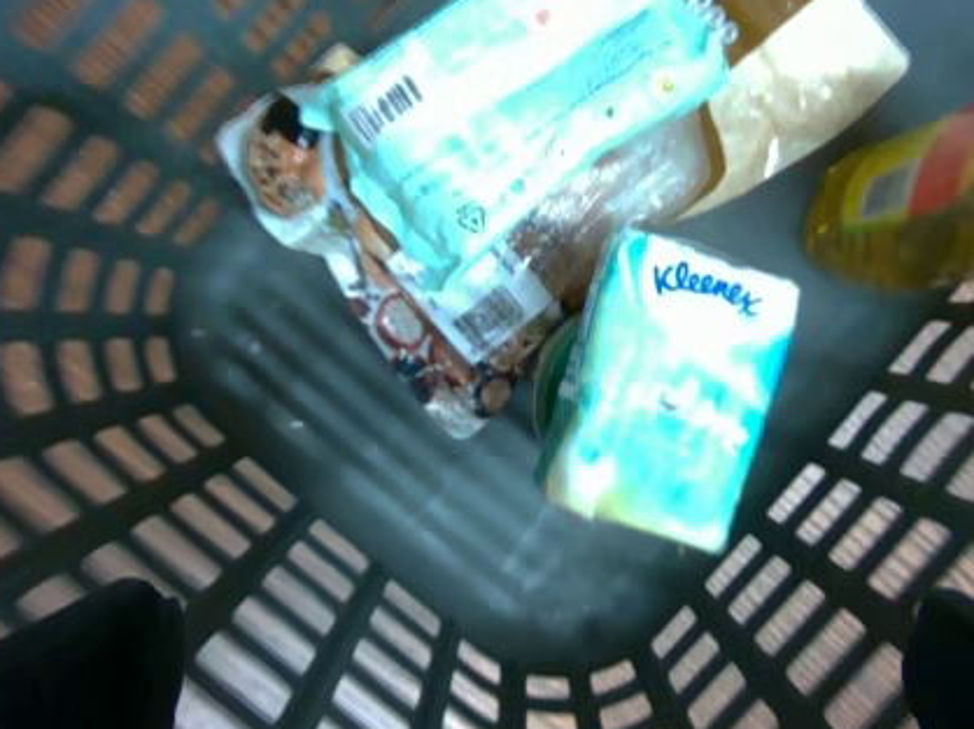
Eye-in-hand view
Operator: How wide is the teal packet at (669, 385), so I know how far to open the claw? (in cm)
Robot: About 5.1 centimeters
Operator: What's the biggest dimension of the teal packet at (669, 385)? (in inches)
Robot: About 2.9 inches
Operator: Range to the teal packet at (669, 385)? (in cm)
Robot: About 19.5 centimeters
